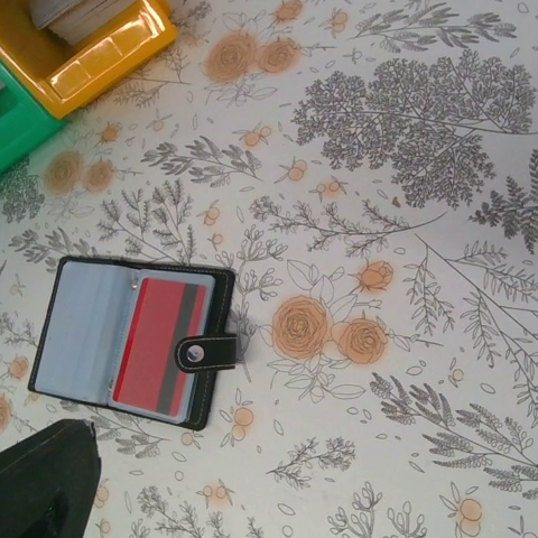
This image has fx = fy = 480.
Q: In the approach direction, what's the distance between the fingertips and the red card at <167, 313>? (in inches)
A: 8.1 inches ahead.
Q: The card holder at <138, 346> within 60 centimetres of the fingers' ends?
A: yes
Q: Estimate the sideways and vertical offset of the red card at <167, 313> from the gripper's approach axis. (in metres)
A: Shift 0.106 metres left and 0.091 metres down.
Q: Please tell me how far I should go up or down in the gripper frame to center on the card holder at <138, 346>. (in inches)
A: You'd move 4.4 inches down.
